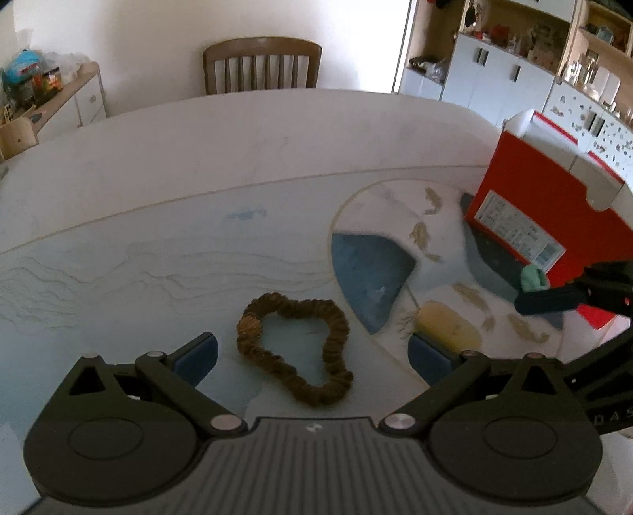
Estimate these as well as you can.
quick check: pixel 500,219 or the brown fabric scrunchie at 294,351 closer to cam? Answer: Closer: the brown fabric scrunchie at 294,351
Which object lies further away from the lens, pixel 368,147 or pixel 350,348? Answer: Pixel 368,147 is the farther one.
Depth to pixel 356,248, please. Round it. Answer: Maybe 9 inches.
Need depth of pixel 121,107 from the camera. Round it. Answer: Roughly 33 inches from the viewpoint.
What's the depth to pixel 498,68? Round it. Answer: About 62 inches from the camera.
